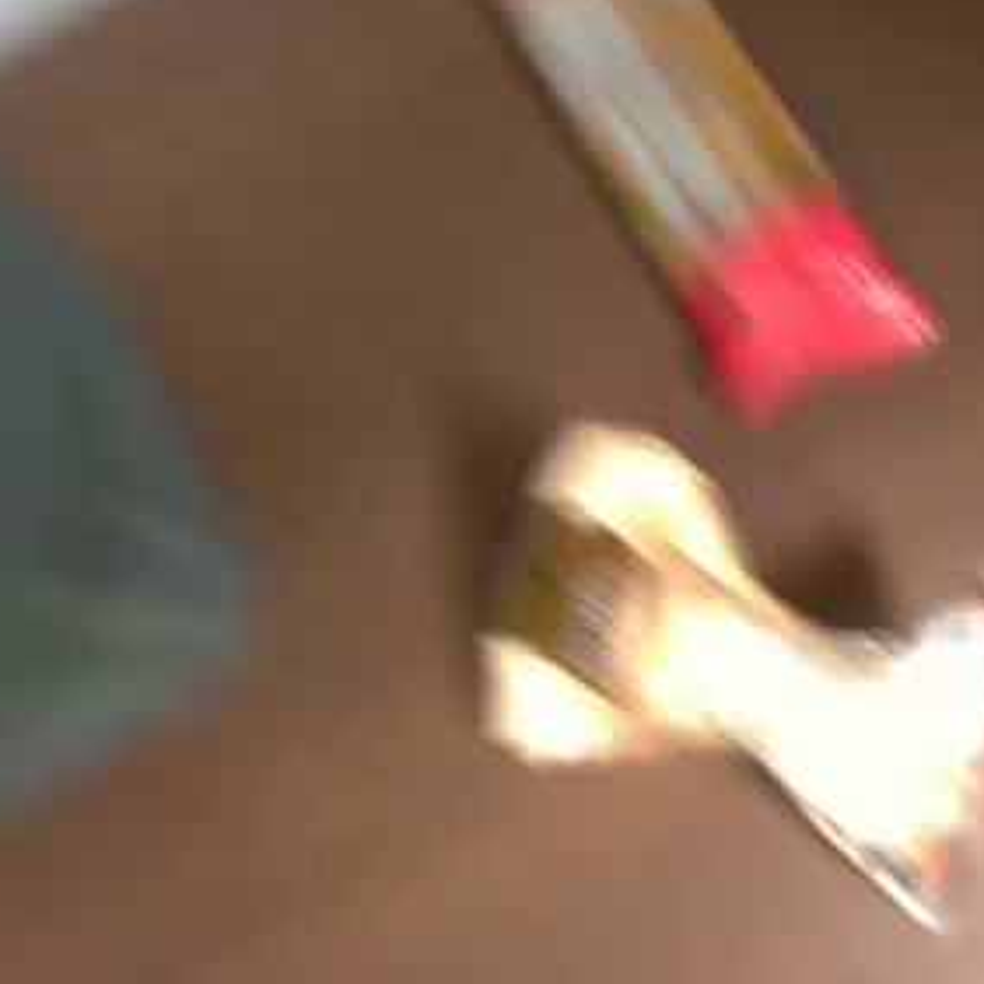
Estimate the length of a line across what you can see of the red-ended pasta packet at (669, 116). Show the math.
Physical span ≈ 8.4 cm
Edge pixels: (597, 167), (749, 61)
Apparent span = sqrt((749 - 597)^2 + (167 - 61)^2) = 185 px
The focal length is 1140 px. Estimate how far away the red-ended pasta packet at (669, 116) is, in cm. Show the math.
Depth = focal length * physical span / apparent span = 1140 * 8.4 / 185 = 51.8 cm
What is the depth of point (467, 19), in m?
0.569
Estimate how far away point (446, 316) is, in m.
0.536
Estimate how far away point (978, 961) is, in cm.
45.4
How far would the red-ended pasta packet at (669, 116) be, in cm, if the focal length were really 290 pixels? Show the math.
Depth = focal length * physical span / apparent span = 290 * 8.4 / 185 = 13.2 cm
